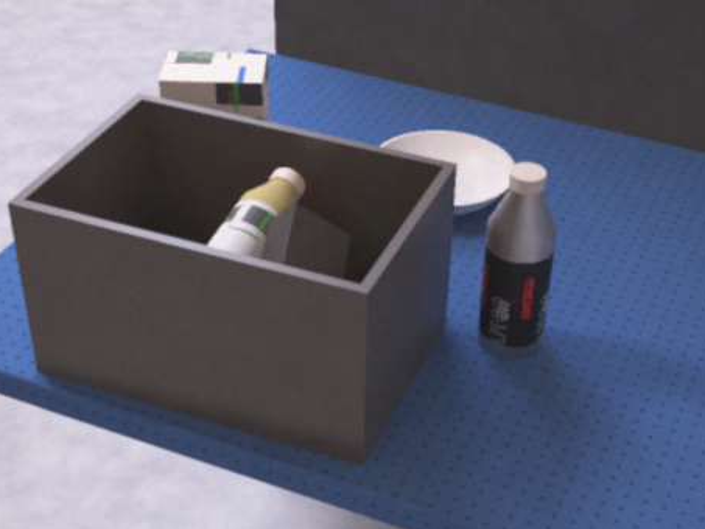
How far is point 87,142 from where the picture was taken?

It's about 110.7 cm away.

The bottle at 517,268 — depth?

Its depth is about 108.9 cm.

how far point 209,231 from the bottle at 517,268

Somewhere around 30.4 cm.

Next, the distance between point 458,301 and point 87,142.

roughly 36.3 cm

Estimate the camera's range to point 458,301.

121.7 cm from the camera.

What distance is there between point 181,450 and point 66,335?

My estimate is 13.4 cm.

